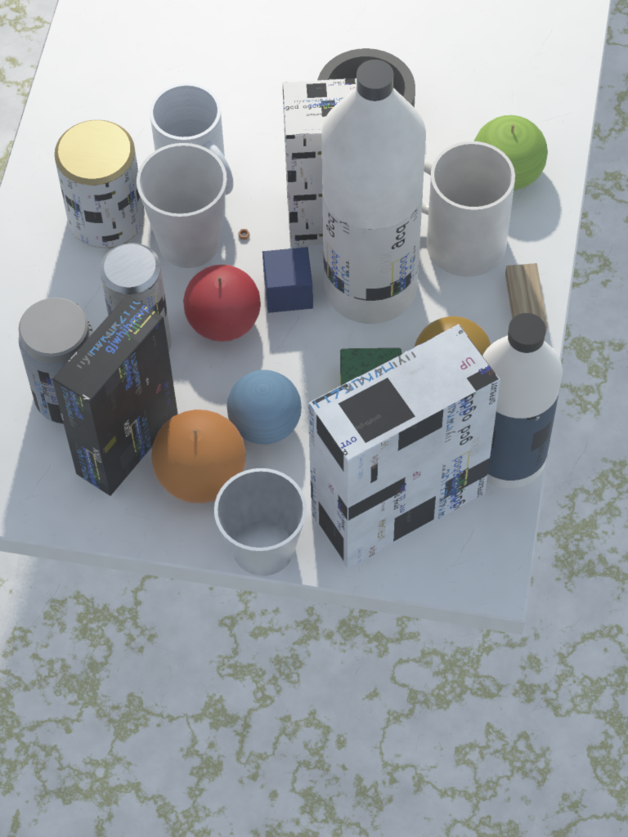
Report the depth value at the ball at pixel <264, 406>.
about 1.8 meters
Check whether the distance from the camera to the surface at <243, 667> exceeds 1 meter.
yep
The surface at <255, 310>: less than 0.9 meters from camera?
nope
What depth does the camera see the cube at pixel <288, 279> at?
about 1.8 meters
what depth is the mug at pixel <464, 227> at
about 1.8 meters
